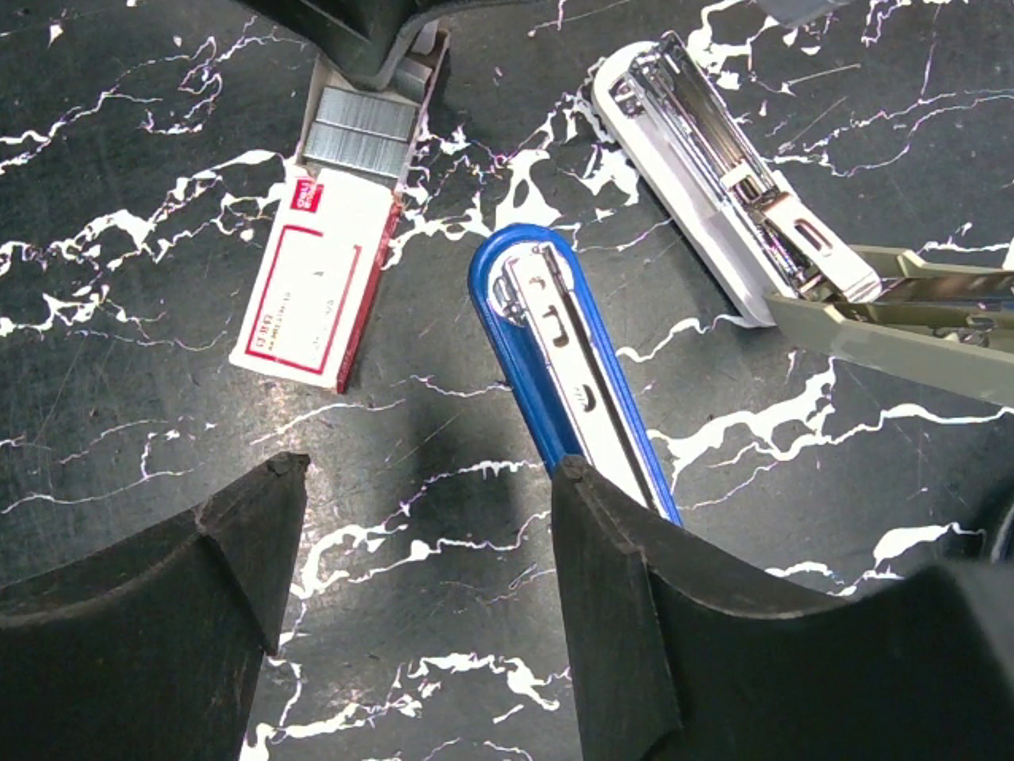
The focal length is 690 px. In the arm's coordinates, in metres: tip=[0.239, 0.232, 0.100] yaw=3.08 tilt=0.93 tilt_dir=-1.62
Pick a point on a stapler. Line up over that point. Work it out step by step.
Stapler: pixel (1011, 339)
Spot straight below the gripper: (435, 452)
Gap right in the picture ≈ 0.120 m
Gap up in the picture ≈ 0.025 m
Picture right, in the arm's axes = (cos(yaw), sin(yaw)) = (cos(3.08), sin(3.08)) = (-0.998, 0.062)
Picture up, in the arm's axes = (-sin(yaw), cos(yaw)) = (-0.062, -0.998)
Move = gap right · picture right + gap up · picture up = 0.120 · (-0.998, 0.062) + 0.025 · (-0.062, -0.998) = (-0.121, -0.018) m
Goal = tip + move = (0.239, 0.232) + (-0.121, -0.018) = (0.118, 0.214) m
Length of the move = √((-0.121)² + (-0.018)²) = 0.122 m
Already lined up (within 0.02 m)? 0.122 ≥ 0.02, so no
